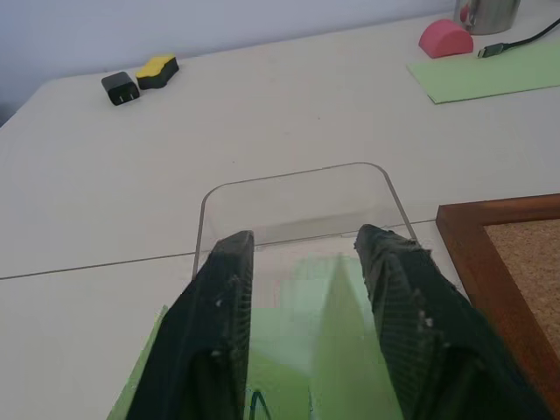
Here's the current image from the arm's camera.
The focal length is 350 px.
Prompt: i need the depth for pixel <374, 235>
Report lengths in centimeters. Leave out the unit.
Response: 9.4

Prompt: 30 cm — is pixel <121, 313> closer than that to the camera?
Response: yes

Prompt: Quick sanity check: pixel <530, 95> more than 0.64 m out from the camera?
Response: no

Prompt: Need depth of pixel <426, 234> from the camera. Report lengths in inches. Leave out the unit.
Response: 8.5

